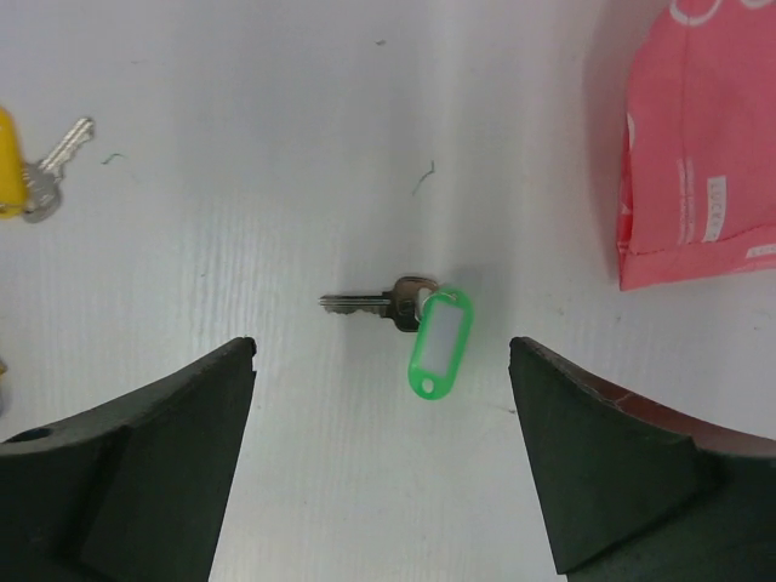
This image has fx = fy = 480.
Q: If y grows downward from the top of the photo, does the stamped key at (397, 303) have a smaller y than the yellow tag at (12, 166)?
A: no
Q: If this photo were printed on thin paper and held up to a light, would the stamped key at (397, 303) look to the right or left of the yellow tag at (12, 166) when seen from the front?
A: right
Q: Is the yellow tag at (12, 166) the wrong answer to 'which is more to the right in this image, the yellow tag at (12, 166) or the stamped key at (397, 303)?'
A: yes
